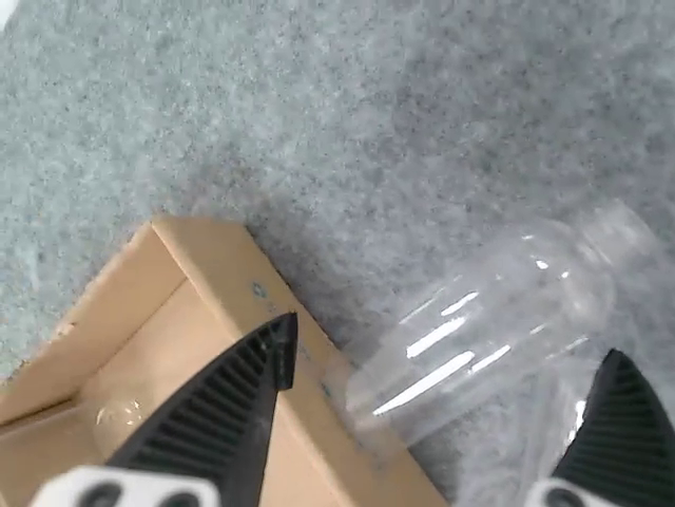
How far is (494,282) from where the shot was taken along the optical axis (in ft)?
0.60

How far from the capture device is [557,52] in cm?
17.0

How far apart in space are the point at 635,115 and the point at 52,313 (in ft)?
1.03

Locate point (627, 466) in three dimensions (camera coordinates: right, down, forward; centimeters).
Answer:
(4.7, 3.6, 8.0)

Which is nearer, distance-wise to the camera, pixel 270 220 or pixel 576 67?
pixel 576 67

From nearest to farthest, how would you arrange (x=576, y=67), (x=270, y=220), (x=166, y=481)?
(x=166, y=481), (x=576, y=67), (x=270, y=220)

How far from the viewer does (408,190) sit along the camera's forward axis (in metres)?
0.19

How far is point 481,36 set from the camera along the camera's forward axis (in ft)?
0.59

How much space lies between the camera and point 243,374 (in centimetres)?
10.5

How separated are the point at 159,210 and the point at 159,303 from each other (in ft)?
0.16

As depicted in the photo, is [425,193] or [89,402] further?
[89,402]

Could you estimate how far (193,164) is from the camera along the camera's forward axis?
237mm

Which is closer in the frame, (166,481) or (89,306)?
(166,481)

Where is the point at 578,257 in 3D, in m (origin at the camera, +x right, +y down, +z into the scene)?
(0.082, 0.001, 0.170)

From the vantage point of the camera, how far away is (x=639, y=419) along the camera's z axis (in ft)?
0.30

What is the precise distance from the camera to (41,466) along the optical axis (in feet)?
0.73

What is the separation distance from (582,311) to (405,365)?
7.1 centimetres

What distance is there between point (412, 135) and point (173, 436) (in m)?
0.14

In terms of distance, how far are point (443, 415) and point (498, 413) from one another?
0.02m

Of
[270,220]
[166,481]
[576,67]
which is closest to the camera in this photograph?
[166,481]

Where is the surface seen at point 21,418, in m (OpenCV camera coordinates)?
(-0.158, 0.080, 0.230)

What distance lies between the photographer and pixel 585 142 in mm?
167

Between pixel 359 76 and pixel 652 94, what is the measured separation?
10.7 centimetres
